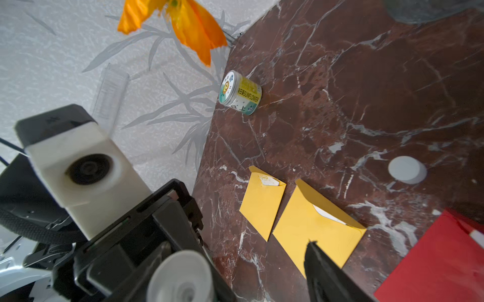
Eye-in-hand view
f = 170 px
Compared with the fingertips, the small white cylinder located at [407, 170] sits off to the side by 7 in right.
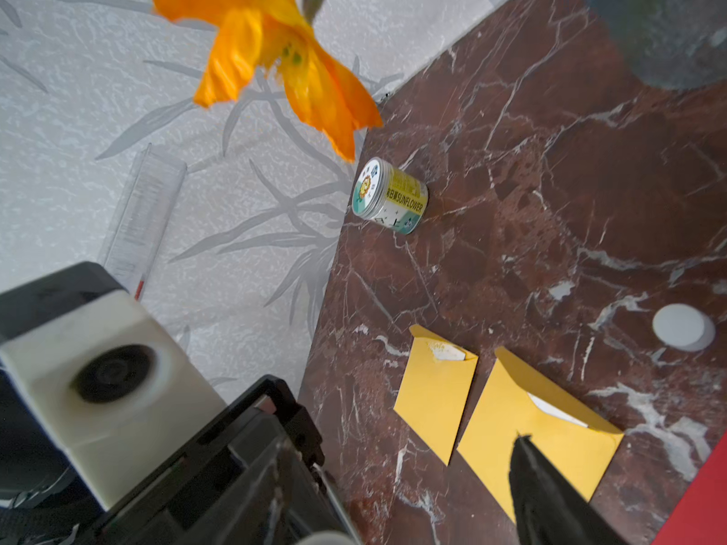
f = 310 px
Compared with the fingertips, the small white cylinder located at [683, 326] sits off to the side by 7 in right.
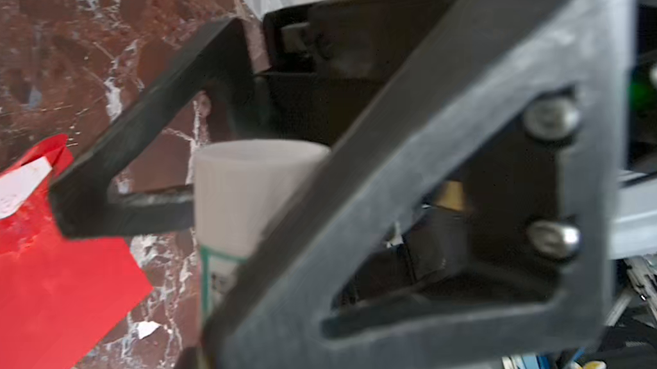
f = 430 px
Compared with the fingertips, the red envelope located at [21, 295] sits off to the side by 5 in left.
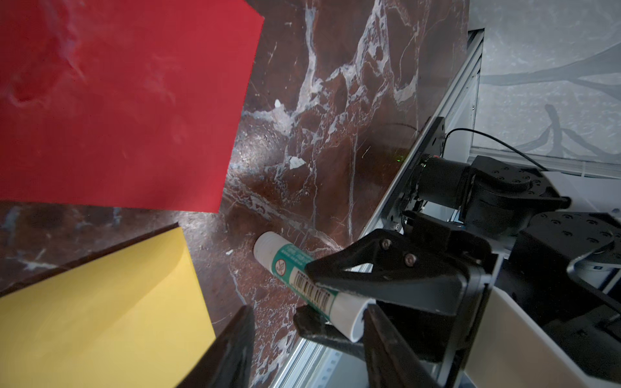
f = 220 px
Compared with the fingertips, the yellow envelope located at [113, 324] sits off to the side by 4 in left.
